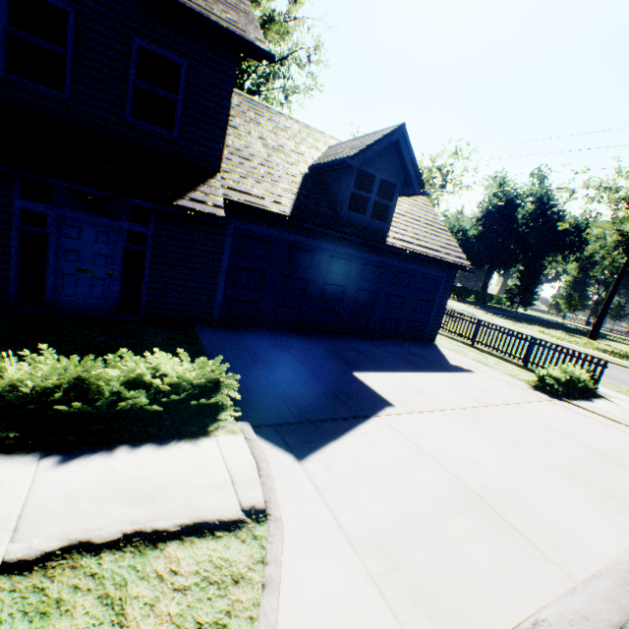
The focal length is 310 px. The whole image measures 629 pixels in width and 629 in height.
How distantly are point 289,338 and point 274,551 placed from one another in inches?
269

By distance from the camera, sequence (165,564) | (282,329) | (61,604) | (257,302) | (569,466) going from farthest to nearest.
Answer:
(282,329) > (257,302) > (569,466) > (165,564) > (61,604)

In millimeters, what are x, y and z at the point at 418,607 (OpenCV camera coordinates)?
(865, 2449, 2625)

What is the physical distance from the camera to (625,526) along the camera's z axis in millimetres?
4277

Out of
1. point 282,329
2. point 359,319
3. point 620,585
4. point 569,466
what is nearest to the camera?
point 620,585

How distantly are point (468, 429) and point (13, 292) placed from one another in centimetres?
982

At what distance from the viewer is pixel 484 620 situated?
2650 mm

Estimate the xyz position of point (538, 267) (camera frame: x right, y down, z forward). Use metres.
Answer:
(43.86, -9.16, 61.69)

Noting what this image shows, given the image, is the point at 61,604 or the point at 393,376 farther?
the point at 393,376

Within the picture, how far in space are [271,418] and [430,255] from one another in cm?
947

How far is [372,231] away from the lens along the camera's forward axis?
10.8 m

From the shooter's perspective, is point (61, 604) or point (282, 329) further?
point (282, 329)

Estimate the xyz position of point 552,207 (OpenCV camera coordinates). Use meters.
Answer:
(39.76, -17.79, 52.47)

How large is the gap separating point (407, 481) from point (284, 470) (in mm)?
1640

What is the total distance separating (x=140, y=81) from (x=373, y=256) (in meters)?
7.76

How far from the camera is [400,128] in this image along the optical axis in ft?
31.4

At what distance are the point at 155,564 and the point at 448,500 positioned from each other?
3305mm

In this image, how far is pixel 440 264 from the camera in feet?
39.7

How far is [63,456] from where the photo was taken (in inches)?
127

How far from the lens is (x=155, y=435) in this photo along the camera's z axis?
3846mm

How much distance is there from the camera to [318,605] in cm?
247

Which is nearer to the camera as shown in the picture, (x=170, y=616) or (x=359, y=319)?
(x=170, y=616)

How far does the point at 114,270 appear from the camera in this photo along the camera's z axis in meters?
7.47
